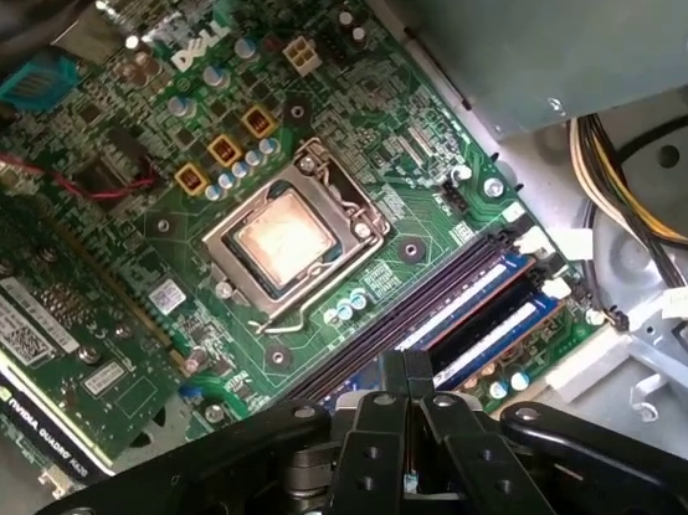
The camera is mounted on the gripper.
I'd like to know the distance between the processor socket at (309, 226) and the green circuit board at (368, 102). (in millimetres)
57 mm.
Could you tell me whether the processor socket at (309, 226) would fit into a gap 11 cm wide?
Yes.
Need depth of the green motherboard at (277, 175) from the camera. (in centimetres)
20.3 cm.
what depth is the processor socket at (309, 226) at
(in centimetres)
20.4 cm.
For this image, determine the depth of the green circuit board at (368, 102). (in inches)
8.0 in.
